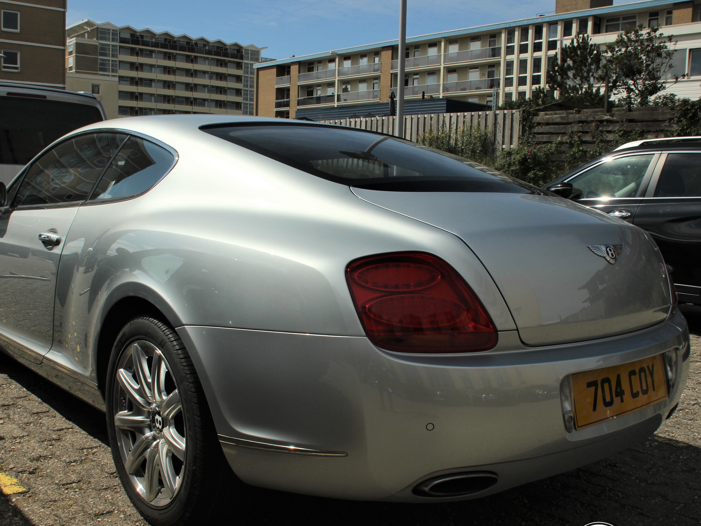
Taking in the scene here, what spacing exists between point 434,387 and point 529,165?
1295 centimetres

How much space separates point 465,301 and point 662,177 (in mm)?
5011

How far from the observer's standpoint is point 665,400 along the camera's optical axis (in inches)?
92.2

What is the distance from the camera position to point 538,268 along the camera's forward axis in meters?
2.02

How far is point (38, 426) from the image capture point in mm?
3278

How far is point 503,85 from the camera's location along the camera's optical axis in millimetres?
80504

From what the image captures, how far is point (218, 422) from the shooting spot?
6.72ft

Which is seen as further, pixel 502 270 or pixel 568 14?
pixel 568 14

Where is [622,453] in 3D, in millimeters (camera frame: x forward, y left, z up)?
(3248, -1256, -881)

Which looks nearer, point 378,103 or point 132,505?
point 132,505

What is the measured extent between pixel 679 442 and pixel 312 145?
2.27m

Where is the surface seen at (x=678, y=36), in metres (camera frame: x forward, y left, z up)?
(61.75, -28.35, 19.55)

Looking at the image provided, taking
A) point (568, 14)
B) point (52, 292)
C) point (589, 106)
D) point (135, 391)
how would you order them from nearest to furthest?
point (135, 391), point (52, 292), point (589, 106), point (568, 14)

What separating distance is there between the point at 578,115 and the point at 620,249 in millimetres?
12413

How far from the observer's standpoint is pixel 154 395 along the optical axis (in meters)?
2.33

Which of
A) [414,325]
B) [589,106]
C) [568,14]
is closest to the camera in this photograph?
[414,325]

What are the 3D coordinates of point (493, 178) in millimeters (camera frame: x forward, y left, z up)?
(2760, -559, 329)

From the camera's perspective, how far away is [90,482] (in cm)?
269

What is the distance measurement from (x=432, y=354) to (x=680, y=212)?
487 cm

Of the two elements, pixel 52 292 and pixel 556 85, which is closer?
pixel 52 292

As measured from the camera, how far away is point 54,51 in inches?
2287

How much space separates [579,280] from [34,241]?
2374 millimetres

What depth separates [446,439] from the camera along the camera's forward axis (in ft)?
5.98
